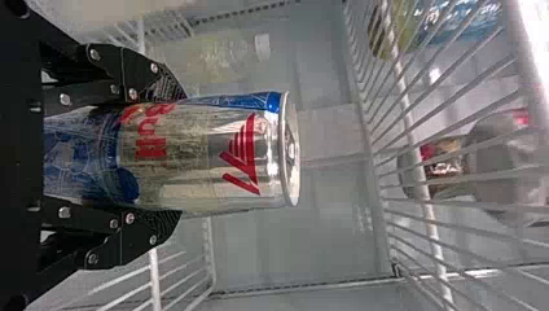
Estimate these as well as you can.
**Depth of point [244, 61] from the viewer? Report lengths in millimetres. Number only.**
353

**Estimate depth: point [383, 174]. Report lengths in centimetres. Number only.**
39.5

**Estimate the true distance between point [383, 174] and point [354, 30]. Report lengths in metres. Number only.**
0.235

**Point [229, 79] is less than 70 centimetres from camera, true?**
yes

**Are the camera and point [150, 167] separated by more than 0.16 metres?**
no

